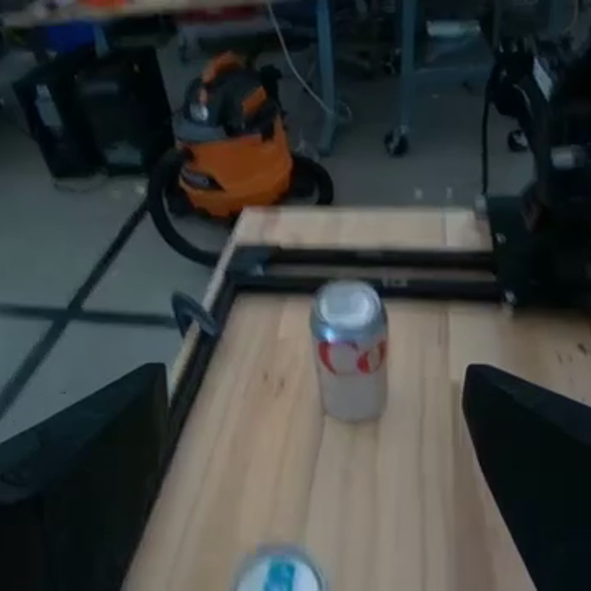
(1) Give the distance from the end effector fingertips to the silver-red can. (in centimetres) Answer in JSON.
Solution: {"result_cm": 32.5}
